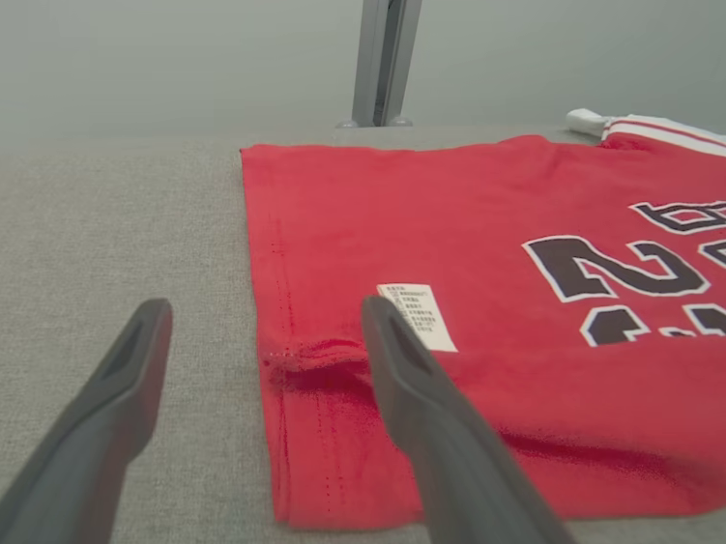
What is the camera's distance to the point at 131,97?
589 millimetres

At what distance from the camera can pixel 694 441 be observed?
0.18 meters

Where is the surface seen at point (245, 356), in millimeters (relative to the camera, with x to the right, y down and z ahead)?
(-49, 36, 194)

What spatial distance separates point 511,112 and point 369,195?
50.1cm

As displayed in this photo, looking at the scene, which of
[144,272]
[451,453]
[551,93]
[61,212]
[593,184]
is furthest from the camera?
[551,93]

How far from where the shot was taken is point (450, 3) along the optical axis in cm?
59.9

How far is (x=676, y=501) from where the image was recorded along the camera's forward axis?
17.3 centimetres

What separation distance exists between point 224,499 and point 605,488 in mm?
129

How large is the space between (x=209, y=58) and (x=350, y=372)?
537 mm

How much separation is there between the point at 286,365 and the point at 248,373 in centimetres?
1.8

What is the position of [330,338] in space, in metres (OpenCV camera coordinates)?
(-0.014, 0.028, 0.195)

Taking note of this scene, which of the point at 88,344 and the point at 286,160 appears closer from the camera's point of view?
the point at 88,344

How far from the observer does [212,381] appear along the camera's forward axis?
18.3cm

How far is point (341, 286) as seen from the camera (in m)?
0.23

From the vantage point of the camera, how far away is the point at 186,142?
13.75 inches

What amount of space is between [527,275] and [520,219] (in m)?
0.05

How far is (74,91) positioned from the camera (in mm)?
570

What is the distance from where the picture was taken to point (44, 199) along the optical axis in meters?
0.27

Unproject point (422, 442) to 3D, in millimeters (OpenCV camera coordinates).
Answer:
(9, 27, 76)

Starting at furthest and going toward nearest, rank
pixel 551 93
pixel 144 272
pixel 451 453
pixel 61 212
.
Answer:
pixel 551 93 > pixel 61 212 > pixel 144 272 > pixel 451 453

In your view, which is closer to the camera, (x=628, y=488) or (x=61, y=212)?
(x=628, y=488)

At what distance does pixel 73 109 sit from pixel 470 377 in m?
0.64

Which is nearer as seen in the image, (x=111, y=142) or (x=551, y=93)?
(x=111, y=142)
